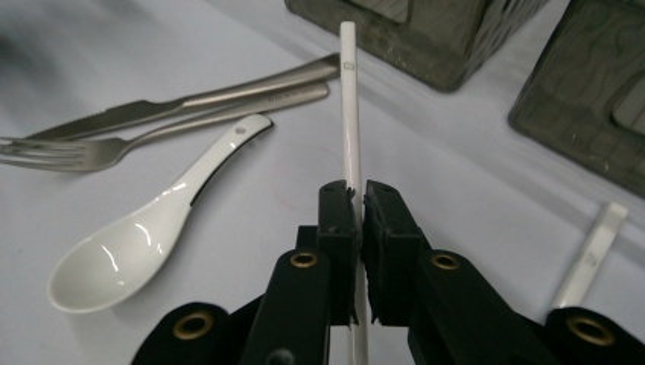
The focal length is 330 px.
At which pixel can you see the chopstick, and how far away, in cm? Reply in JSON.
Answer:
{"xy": [350, 98], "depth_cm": 11.5}

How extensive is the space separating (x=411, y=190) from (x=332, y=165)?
0.044 meters

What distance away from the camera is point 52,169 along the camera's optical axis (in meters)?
0.206

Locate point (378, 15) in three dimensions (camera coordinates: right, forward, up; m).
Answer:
(0.032, 0.189, 0.096)

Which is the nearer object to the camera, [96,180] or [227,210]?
[227,210]

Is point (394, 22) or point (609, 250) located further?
point (394, 22)

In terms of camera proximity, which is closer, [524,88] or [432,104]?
[524,88]

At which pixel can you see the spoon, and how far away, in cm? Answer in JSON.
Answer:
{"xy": [143, 244], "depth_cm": 16.6}

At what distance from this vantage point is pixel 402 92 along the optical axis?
0.656ft

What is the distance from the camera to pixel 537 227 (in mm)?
151

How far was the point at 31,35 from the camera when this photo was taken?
0.923ft

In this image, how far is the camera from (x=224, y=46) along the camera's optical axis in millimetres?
243

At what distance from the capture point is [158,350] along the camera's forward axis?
0.050m

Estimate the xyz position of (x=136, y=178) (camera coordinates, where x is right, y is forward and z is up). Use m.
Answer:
(-0.110, 0.195, 0.002)

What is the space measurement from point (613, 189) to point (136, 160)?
25.6 cm

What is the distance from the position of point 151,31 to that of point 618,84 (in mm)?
298

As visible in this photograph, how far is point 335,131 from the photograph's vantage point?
192mm

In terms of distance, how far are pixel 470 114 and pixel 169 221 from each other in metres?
0.171

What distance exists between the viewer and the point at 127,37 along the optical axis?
26.4 centimetres
